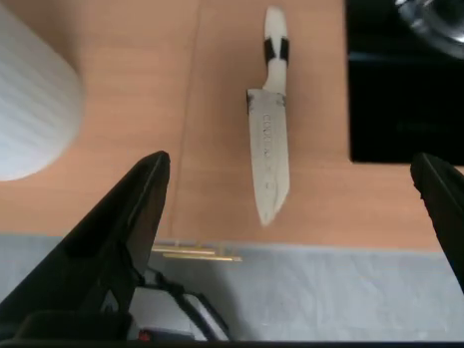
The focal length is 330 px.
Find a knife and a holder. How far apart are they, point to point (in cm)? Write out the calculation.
Knife: pixel (270, 139), depth ≈ 37.3 cm
Holder: pixel (1, 89), depth ≈ 27.3 cm
Offset in the image plane ≈ 22.9 cm
Depth offset = 37.3 - 27.3 = 10.0 cm
Total distance = √(offset in the image plane² + depth offset²) = √(22.9² + 10.0²) = 25.0 cm
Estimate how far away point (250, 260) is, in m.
1.092
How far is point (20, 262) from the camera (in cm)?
112.0
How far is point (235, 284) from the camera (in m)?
1.086
